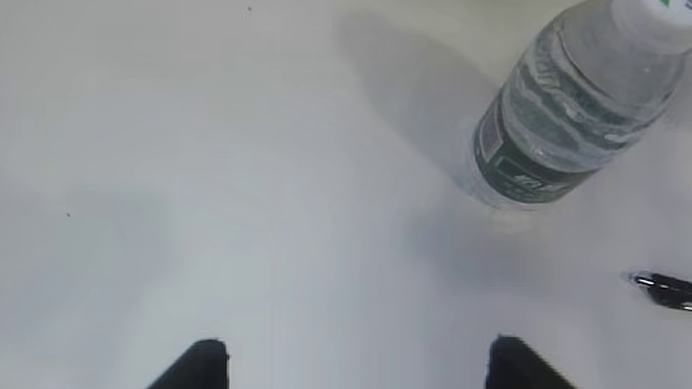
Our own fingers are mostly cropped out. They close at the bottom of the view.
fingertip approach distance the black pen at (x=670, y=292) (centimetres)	20.7
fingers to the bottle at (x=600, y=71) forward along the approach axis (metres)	0.129
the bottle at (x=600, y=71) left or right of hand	right
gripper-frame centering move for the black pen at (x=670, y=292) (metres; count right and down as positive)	+0.170, +0.089
